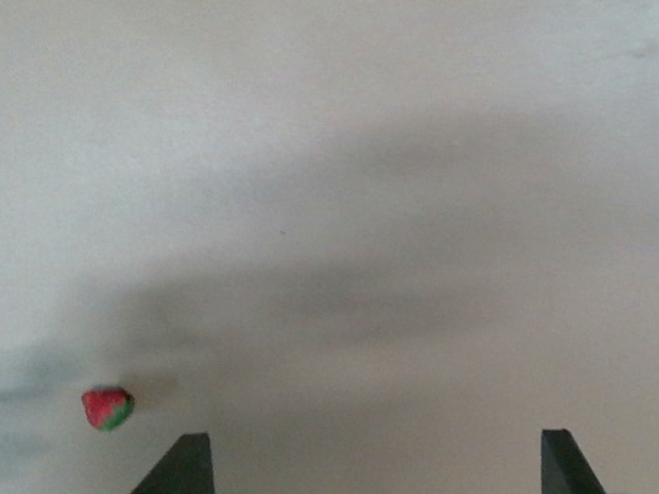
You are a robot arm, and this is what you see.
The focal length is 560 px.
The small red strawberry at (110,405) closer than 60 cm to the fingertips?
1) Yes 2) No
1)
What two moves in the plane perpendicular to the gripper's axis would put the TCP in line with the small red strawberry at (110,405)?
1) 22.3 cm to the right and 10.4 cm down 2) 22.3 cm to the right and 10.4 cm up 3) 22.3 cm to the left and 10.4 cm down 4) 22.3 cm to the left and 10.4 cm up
3)
